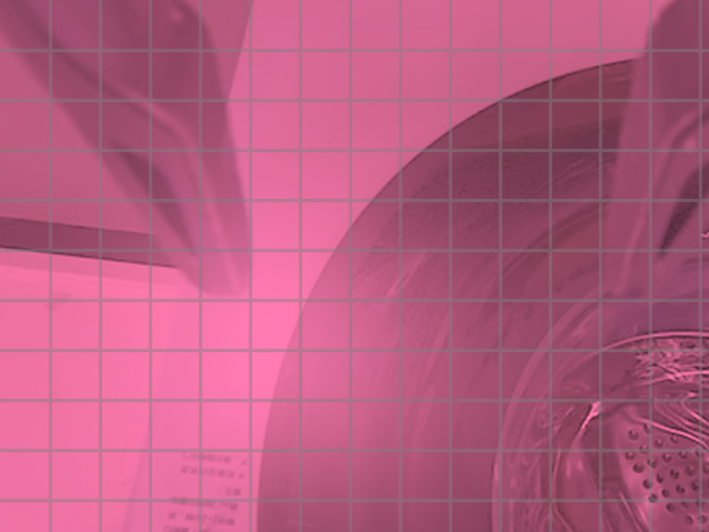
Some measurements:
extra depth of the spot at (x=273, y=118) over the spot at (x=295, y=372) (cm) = 13.2
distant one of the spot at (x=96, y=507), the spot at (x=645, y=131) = spot at (x=96, y=507)
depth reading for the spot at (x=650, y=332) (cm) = 48.7
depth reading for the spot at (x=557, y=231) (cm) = 45.5
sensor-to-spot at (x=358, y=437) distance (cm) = 38.7
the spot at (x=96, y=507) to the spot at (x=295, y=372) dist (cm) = 73.3
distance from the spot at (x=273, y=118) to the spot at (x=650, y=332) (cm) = 24.3
